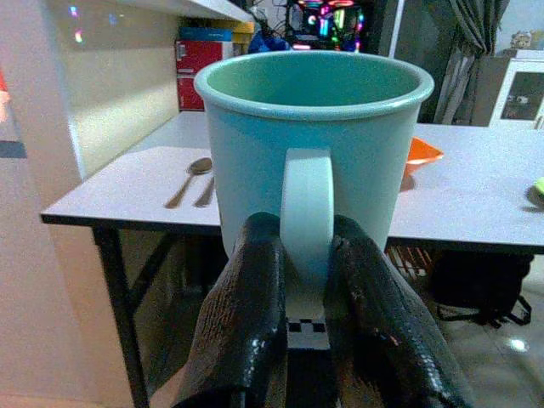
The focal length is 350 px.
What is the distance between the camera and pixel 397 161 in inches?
4.37

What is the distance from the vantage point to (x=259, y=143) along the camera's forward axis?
9.7cm

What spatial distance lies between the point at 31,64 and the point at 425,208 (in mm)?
632

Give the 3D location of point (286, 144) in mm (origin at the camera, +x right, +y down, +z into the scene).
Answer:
(4, -15, 93)

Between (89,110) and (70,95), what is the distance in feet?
0.173

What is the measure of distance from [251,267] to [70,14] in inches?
25.78

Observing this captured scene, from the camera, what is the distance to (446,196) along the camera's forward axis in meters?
0.553

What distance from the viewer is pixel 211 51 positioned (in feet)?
3.404

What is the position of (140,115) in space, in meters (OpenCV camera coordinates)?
(-0.321, -0.207, 0.831)

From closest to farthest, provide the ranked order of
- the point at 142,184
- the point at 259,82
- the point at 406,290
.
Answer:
1. the point at 406,290
2. the point at 259,82
3. the point at 142,184

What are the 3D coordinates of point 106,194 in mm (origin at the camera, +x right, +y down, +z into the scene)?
(-247, -9, 507)

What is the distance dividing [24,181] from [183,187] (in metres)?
0.317

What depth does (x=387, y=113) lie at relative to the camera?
0.092 m

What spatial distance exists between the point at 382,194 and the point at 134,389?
75.7 cm

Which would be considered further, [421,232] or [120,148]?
[120,148]

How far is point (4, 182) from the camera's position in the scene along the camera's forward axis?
2.027ft

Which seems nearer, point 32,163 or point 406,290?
point 406,290

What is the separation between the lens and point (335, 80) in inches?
6.07

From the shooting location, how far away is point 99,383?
34.31 inches

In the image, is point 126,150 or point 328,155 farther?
point 126,150

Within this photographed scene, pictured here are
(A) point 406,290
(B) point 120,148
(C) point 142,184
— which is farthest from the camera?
(B) point 120,148

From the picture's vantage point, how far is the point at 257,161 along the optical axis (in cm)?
10.1
